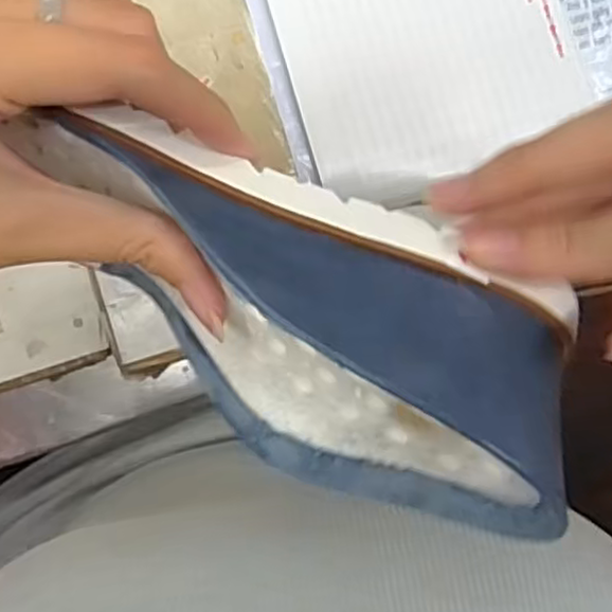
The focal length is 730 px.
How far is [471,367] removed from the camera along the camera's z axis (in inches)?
6.90

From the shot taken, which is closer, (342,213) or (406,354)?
(406,354)

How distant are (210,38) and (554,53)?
0.182 metres

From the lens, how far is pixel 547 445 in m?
0.185

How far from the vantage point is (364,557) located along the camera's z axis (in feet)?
0.754

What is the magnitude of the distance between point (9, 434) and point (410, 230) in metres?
0.290

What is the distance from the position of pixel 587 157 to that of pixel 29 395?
32.3cm

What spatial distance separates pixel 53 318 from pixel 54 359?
0.070 ft

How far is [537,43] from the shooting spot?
374 millimetres

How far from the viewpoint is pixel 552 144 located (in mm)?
171

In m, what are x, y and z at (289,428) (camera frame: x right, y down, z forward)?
(-0.005, 0.034, 0.221)

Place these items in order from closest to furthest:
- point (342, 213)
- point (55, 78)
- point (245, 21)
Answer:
1. point (55, 78)
2. point (342, 213)
3. point (245, 21)

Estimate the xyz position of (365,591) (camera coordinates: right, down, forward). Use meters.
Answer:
(0.016, 0.077, 0.218)

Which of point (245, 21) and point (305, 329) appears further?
point (245, 21)

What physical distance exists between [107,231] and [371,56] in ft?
0.728

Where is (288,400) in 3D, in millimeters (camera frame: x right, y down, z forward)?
(-5, 26, 220)

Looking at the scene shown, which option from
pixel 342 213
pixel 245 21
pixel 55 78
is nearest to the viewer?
pixel 55 78

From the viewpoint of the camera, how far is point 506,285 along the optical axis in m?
0.186

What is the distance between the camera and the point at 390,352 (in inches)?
6.83

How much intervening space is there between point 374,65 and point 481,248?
213 millimetres

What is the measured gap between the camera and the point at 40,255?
0.636 ft

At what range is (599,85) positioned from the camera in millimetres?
384
